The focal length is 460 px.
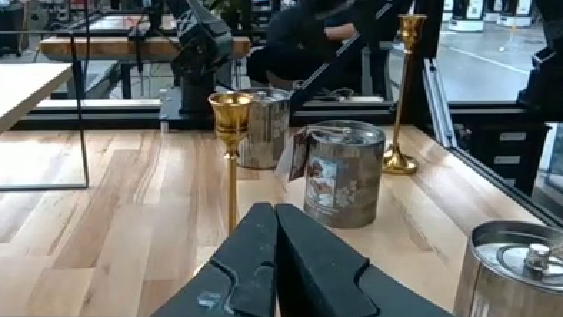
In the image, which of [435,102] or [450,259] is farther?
[435,102]

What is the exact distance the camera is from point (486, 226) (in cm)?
29.3

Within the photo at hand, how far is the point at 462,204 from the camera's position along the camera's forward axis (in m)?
0.553

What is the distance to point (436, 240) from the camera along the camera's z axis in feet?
1.566

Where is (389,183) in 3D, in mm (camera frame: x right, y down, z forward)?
(132, 31, 592)

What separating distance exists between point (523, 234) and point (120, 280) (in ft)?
0.990

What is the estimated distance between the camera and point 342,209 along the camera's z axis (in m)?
0.485

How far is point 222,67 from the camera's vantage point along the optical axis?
29.74 inches

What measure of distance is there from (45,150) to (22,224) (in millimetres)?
201

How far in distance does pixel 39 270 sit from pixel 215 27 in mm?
442

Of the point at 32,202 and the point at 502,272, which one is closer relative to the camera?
the point at 502,272

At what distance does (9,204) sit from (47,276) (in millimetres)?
156

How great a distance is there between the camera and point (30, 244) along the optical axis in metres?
0.426

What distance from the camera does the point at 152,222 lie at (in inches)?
18.75

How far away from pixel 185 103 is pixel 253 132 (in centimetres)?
17.9

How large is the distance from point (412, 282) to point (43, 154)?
1.632ft

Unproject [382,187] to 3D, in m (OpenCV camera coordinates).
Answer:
(0.121, 0.036, 0.582)

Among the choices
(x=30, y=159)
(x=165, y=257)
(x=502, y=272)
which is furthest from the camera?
(x=30, y=159)

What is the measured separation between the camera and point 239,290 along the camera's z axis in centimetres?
6.6

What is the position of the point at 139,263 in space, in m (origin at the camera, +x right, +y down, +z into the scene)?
(-0.130, 0.096, 0.411)

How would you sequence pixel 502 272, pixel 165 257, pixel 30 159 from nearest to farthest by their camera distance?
pixel 502 272 < pixel 165 257 < pixel 30 159

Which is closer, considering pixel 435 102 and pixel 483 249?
pixel 483 249

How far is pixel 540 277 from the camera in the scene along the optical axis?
0.864 ft
